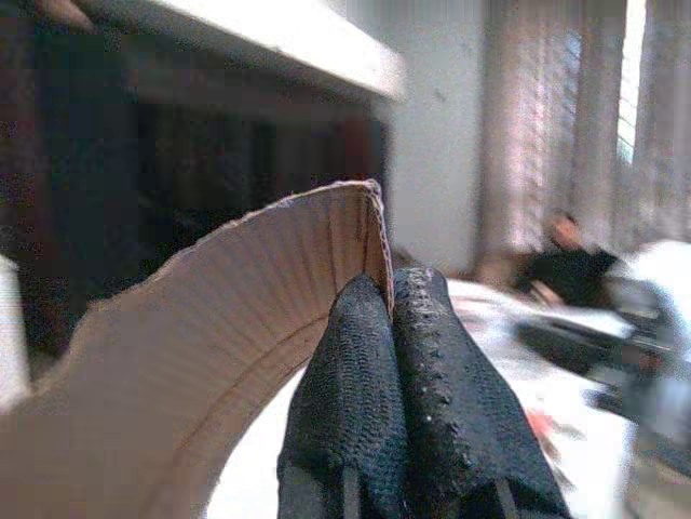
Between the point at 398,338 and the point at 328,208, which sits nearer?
the point at 398,338

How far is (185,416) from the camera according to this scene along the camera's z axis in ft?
0.499

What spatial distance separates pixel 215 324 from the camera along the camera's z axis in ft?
0.469

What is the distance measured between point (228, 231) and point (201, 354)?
1.94 inches

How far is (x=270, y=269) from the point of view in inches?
5.20

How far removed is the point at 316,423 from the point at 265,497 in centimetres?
41.1

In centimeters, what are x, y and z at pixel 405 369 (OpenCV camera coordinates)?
(0.8, 1.6, 6.5)

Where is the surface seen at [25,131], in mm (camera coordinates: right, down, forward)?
(-630, -250, 852)

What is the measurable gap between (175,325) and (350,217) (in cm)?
6.9

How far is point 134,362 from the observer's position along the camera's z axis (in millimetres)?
144

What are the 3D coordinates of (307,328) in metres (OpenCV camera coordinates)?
(-0.014, 0.023, 0.151)

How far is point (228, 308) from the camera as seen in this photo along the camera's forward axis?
140 mm

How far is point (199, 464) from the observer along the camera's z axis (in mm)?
158

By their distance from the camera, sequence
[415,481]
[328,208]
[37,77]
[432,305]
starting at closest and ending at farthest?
1. [415,481]
2. [432,305]
3. [328,208]
4. [37,77]

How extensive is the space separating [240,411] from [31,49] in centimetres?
100.3

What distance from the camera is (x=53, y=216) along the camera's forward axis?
2.896ft

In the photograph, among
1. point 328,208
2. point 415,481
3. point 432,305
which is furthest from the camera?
point 328,208

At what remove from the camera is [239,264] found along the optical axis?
12.9 centimetres

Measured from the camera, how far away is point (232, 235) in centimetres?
12.2

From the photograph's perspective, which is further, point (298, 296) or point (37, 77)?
point (37, 77)

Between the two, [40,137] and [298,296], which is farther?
[40,137]
